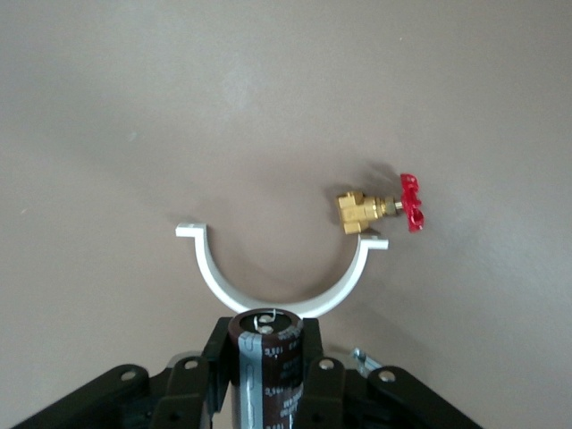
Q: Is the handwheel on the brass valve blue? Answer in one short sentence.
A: No, the valve's handwheel is red.
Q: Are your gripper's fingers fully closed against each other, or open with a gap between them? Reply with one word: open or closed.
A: Open
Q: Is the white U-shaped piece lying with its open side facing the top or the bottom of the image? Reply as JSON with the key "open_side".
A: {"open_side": "top"}
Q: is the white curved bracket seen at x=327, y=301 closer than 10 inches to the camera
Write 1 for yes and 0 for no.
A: 0
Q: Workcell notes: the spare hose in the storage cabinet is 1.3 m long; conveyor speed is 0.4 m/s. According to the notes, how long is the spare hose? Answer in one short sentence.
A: The spare hose is 1.3 m long.
